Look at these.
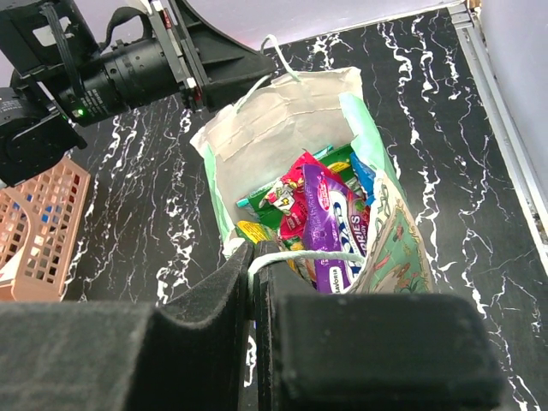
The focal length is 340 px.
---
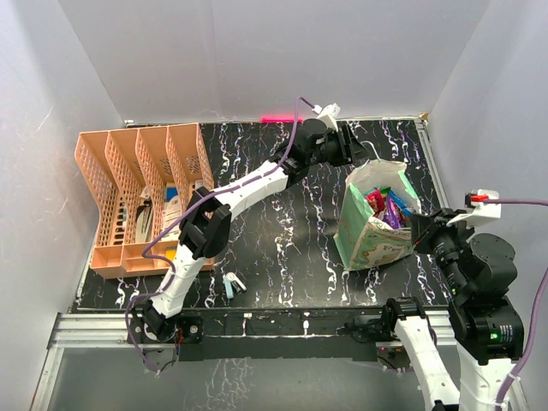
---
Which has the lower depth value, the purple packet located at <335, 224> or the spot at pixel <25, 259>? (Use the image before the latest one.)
The purple packet located at <335, 224>.
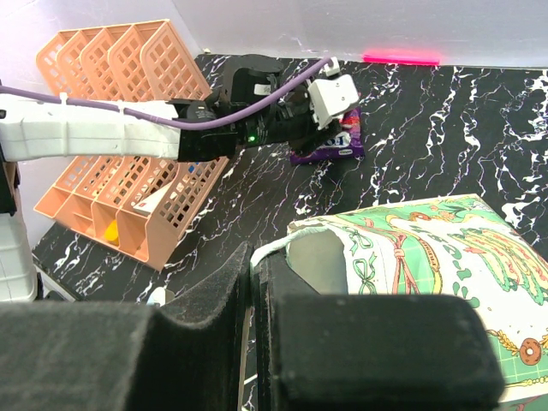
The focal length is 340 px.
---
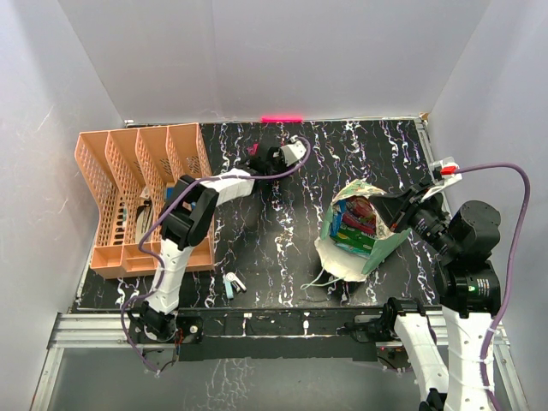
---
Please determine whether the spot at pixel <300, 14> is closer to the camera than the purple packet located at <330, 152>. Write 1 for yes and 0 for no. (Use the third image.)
0
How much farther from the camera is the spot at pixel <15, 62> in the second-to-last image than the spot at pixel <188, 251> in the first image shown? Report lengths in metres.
0.135 metres.
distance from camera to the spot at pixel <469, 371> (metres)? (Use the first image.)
0.030 metres.
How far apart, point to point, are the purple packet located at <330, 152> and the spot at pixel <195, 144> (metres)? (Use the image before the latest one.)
0.266 metres.
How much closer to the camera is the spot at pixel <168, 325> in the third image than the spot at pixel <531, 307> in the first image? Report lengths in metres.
0.351 metres.
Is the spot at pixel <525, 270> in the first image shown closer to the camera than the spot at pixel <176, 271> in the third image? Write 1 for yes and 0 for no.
1
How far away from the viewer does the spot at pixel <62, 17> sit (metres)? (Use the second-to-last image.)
0.724 metres.
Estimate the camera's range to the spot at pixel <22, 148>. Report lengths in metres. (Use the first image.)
0.291 metres.
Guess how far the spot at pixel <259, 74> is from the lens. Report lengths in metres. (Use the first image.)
0.336 metres.
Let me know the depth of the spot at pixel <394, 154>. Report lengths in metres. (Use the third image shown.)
0.568 metres.
